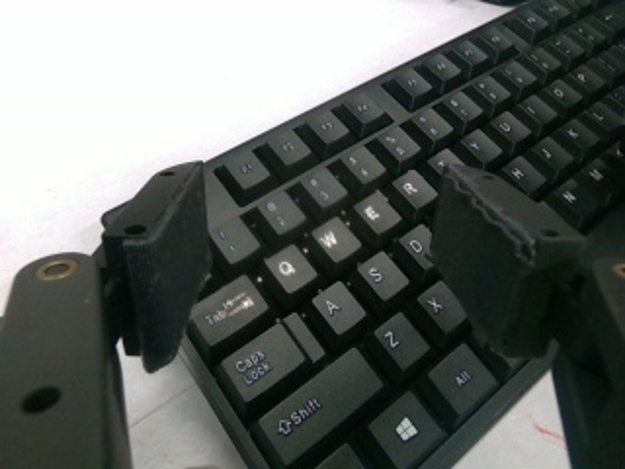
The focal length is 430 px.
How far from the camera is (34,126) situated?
177mm

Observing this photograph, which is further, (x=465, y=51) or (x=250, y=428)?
(x=465, y=51)

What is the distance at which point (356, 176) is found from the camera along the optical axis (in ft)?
0.52

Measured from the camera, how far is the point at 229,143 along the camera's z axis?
0.18m

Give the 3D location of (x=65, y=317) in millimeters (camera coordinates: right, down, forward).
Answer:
(-39, 13, 65)

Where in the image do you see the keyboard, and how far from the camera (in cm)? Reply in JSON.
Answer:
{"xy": [487, 108], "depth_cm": 18.6}

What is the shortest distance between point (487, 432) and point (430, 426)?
0.03 metres

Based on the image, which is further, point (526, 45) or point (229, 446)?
point (526, 45)

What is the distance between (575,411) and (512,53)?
187mm

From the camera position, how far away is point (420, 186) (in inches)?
6.26

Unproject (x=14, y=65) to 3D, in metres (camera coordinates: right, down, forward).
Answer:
(-0.140, -0.080, 0.192)

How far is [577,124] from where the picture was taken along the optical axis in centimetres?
18.5

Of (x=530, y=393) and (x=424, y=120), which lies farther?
(x=424, y=120)

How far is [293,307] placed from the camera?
0.14m

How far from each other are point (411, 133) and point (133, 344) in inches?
5.36

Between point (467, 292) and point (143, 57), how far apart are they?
0.19 meters

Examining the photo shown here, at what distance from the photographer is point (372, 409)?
12.4 cm

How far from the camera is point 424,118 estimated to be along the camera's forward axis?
0.18 meters
